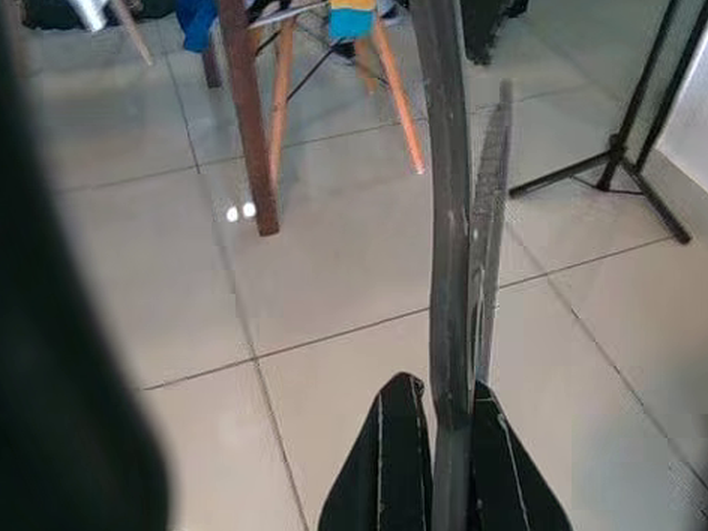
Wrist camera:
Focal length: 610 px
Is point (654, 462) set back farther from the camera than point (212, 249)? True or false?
False.

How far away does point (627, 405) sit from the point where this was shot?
102.9 cm.

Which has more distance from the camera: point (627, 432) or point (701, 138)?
Point (701, 138).

